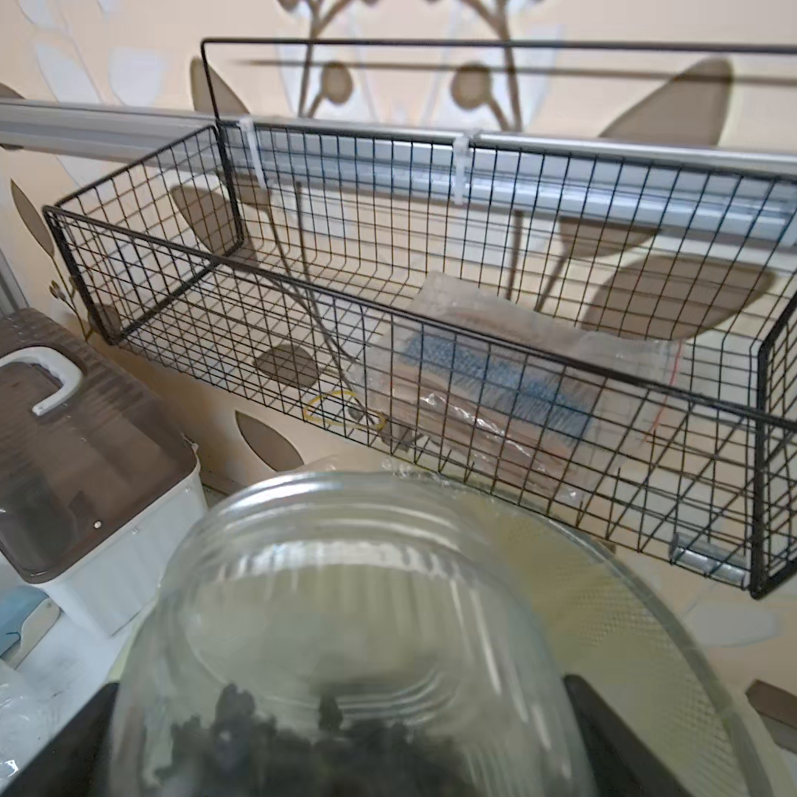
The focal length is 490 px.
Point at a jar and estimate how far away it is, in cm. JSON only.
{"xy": [342, 728], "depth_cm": 6.8}
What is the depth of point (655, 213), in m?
0.26
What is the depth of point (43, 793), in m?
0.07
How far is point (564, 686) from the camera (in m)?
0.09
